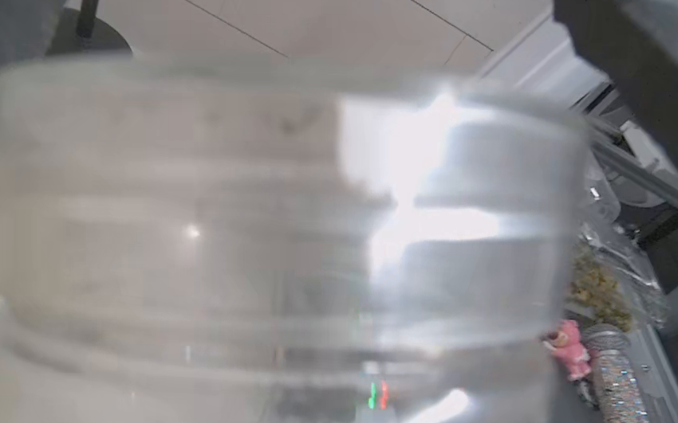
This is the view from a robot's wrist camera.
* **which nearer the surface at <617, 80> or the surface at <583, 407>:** the surface at <617, 80>
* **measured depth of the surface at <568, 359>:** 64.0 centimetres
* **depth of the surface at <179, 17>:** 67.9 centimetres
